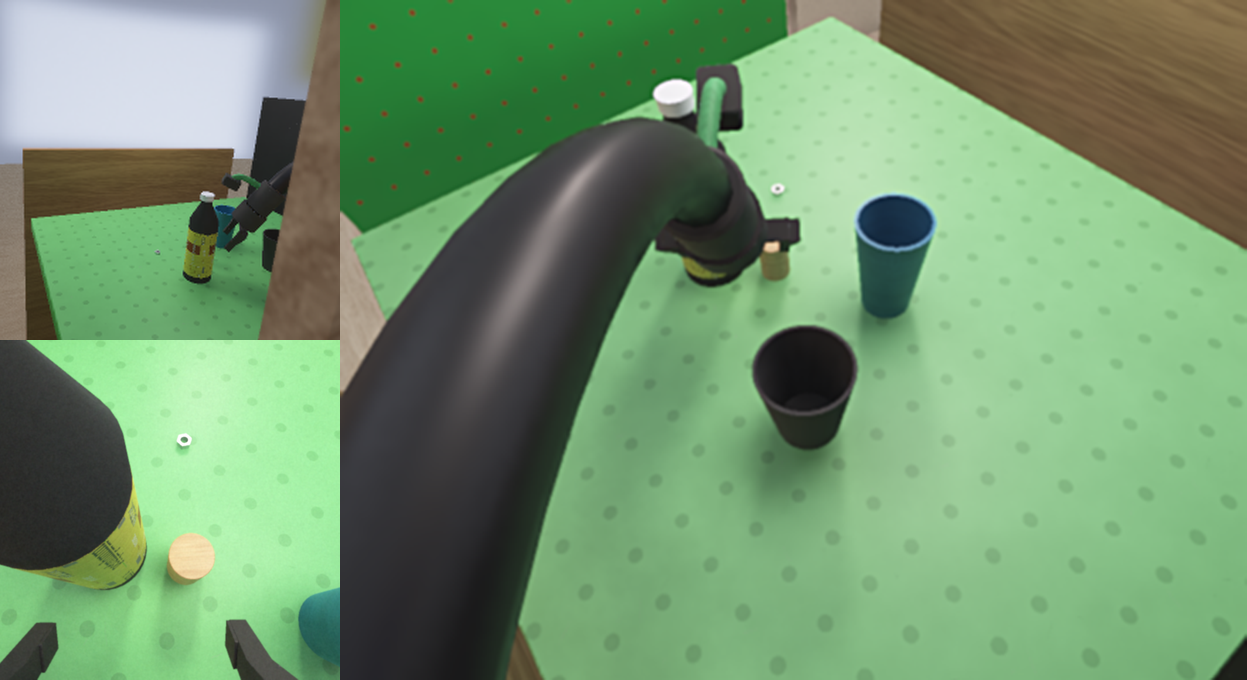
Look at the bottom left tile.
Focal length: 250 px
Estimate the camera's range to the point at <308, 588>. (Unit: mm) 208
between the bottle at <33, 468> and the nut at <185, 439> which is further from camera nut
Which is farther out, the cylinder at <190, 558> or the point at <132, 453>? point at <132, 453>
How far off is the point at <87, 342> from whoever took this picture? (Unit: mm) 302
